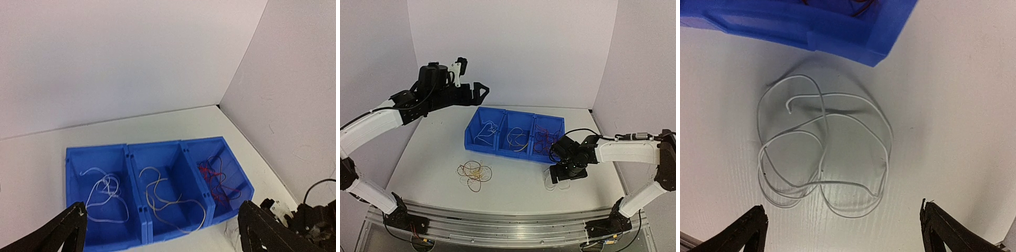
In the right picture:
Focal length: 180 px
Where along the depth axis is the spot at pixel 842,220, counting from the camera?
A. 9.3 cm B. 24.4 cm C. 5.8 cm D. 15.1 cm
D.
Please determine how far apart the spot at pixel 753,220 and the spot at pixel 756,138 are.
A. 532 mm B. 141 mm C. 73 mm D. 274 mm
C.
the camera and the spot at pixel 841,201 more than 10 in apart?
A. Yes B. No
B.
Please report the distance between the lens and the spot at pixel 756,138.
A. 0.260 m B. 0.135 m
B.
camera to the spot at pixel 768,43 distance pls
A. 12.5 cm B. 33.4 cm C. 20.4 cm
A.
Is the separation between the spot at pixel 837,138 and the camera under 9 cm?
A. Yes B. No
B.
